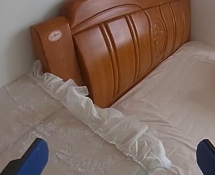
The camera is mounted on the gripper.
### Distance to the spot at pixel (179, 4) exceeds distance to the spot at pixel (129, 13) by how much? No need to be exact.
40 cm.

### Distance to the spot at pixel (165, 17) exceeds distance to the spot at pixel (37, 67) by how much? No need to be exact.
48 cm.

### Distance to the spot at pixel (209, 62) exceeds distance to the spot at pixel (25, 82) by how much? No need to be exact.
66 cm.

